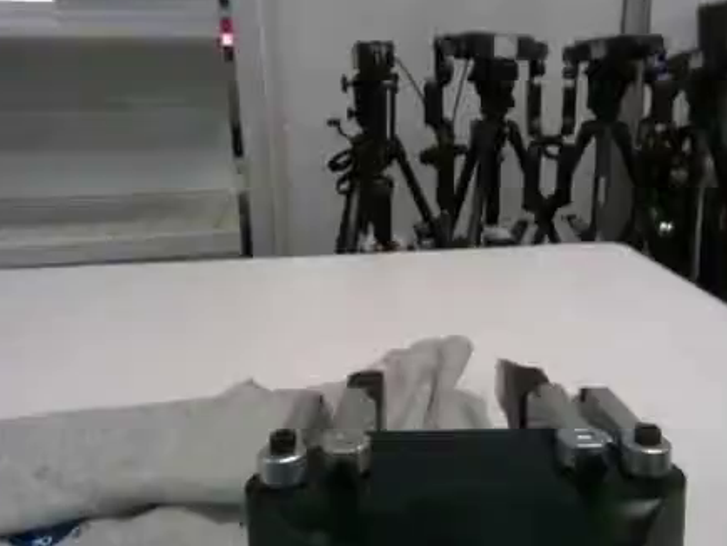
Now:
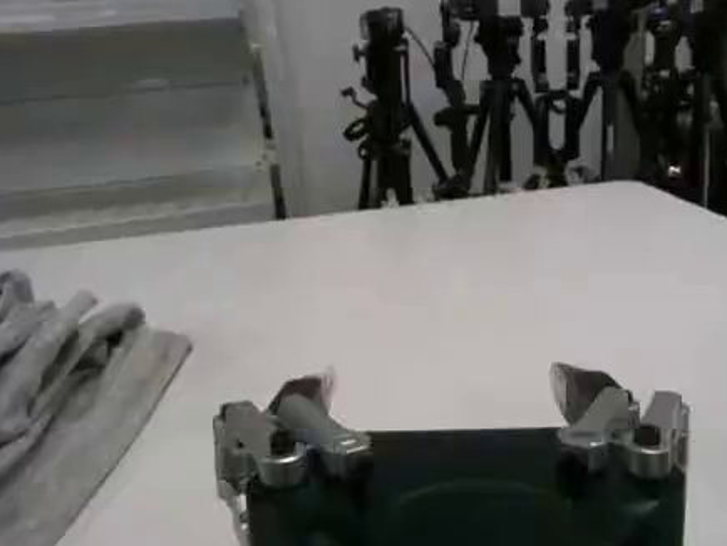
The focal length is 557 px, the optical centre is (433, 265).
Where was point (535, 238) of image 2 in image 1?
[502, 307]
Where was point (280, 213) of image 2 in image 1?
[247, 244]
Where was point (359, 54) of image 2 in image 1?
[347, 84]
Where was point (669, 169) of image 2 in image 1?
[660, 226]
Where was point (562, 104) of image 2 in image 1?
[554, 150]
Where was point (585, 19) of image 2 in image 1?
[583, 66]
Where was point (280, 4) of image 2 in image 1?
[273, 27]
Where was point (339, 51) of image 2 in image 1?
[330, 79]
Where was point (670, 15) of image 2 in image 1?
[669, 69]
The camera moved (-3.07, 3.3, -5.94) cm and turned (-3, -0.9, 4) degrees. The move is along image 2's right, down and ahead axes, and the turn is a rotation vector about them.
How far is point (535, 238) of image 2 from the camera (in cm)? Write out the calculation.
In image 1: (502, 307)
Lens distortion: small
Corrected for the turn = (502, 307) rotated by (3, 0.9, -4) degrees = (512, 273)
Disparity in y = 273 - 238 = 35 px
Pixels from centre = 273 - 265 = 8 px
Depth = (focal length · move down - pixels from centre · move ahead) / disparity = (557 · 3.3 - 8 · (-5.94)) / 35 = (1838.1 - (-47.52)) / 35 = 1885.62 / 35 = 53.9 cm
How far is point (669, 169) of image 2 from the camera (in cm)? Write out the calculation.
In image 1: (660, 226)
Lens distortion: small
Corrected for the turn = (660, 226) rotated by (3, 0.9, -4) degrees = (667, 180)
Disparity in y = 180 - 169 = 11 px
Pixels from centre = 180 - 265 = -85 px
Depth = (focal length · move down - pixels from centre · move ahead) / disparity = (557 · 3.3 - (-85) · (-5.94)) / 11 = (1838.1 - 504.9) / 11 = 1333.2 / 11 = 121.2 cm
